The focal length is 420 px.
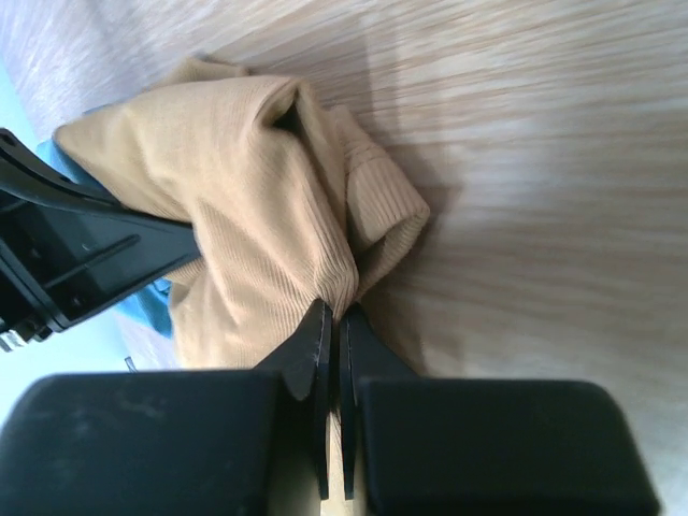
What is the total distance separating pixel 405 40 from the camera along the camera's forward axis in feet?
0.352

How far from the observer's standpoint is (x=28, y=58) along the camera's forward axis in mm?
455

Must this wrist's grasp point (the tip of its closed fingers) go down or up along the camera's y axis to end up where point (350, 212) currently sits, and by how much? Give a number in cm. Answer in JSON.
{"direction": "up", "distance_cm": 3.1}

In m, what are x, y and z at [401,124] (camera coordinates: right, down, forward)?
(0.016, -0.038, 0.118)

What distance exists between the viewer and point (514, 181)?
10.0cm

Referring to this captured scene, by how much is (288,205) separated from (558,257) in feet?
0.247

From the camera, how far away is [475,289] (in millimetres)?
121

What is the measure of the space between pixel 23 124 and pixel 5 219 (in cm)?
58.7

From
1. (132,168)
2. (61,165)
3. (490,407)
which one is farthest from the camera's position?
(61,165)

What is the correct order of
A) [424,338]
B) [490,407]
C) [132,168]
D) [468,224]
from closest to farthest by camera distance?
[490,407] → [468,224] → [424,338] → [132,168]

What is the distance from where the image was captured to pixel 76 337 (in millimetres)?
768

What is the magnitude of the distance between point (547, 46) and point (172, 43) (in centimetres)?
18.1

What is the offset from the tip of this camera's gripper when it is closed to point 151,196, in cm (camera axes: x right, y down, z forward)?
(-8.7, -4.6, 4.3)

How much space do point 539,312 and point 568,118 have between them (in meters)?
0.048

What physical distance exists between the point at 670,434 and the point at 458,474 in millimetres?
95

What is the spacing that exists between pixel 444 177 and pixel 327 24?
59 mm

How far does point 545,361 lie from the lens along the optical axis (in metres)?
0.112

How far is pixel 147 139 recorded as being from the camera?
6.42 inches

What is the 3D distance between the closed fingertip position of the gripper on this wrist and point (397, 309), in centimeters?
2.1

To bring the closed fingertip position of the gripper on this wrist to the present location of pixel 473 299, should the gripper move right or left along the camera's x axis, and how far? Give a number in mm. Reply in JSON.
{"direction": "right", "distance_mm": 40}

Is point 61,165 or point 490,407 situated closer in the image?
point 490,407

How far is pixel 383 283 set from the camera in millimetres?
150

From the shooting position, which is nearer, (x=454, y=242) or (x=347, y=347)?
(x=347, y=347)

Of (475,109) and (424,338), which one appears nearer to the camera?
(475,109)

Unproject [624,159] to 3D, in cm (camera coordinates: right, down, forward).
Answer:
(5.4, -1.9, 8.1)

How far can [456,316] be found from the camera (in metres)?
0.130

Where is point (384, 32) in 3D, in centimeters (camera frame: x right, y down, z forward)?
(1.0, -6.0, 11.1)
